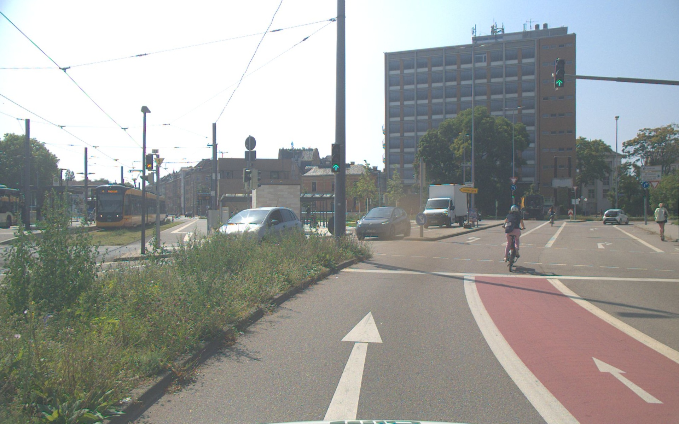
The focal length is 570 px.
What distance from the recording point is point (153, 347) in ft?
17.7

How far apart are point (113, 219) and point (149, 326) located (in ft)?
132

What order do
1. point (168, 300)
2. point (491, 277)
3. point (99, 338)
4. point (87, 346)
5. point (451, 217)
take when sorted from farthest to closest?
point (451, 217), point (491, 277), point (168, 300), point (99, 338), point (87, 346)

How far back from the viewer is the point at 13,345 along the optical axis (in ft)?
13.1

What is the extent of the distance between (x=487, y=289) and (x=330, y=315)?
4.29m

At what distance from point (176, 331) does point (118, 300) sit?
6.63ft

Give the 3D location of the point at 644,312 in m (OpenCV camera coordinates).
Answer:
(4.67, 1.55, 8.91)

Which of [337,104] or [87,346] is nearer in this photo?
[87,346]

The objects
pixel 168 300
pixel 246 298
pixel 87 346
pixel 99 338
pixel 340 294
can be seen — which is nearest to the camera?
pixel 87 346

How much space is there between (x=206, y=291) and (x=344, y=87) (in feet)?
38.7

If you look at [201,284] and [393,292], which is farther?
[393,292]

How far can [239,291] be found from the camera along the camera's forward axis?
7.73 m

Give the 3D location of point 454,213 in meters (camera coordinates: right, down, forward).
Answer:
(8.50, 0.35, 44.41)

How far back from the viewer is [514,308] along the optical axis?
354 inches

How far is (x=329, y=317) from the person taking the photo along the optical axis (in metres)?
7.95

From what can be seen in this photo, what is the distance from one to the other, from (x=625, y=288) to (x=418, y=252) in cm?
823

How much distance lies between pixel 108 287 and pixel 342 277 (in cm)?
536

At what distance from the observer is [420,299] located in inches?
377

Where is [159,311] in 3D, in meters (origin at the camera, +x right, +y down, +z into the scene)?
(-1.90, 1.00, 5.86)

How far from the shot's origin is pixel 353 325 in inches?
290

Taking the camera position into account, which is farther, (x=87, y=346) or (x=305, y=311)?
(x=305, y=311)

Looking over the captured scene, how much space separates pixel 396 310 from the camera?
8.55 metres

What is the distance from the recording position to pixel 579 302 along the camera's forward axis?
9660 mm
